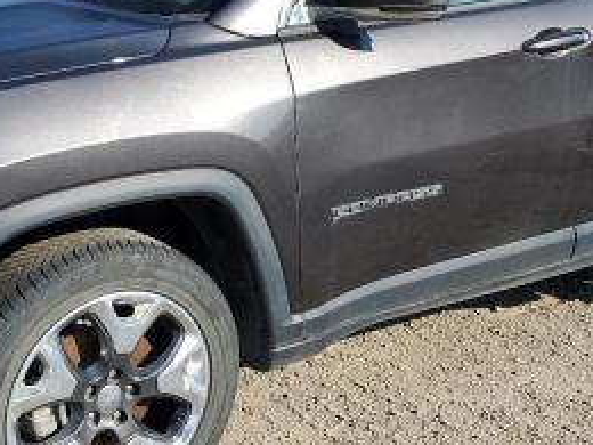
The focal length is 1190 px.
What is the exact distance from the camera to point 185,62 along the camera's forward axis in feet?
9.86

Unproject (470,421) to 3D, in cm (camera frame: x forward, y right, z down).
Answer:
(387, 55, 63)

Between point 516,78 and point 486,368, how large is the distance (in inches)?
44.3

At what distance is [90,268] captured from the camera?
2.88 metres

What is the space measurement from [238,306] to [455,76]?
0.92m

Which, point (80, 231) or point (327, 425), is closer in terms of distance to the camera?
point (80, 231)

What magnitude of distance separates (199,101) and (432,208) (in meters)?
0.88

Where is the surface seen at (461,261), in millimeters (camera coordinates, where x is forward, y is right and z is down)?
(3697, 505, 117)

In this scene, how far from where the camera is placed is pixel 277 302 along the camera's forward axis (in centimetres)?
327

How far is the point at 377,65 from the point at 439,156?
0.35 metres

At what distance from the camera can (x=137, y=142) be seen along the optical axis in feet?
9.49

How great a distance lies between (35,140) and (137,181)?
0.96ft

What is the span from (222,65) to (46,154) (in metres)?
0.55

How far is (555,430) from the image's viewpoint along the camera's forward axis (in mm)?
3859

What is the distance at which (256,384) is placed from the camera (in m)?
4.05

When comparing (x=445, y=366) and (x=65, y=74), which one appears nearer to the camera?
(x=65, y=74)

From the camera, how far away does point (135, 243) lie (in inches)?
118

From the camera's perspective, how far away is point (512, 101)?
3.63 m

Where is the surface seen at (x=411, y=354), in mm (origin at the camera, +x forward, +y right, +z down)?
(4320, 410, 472)

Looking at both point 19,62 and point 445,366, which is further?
point 445,366

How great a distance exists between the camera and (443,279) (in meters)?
3.67
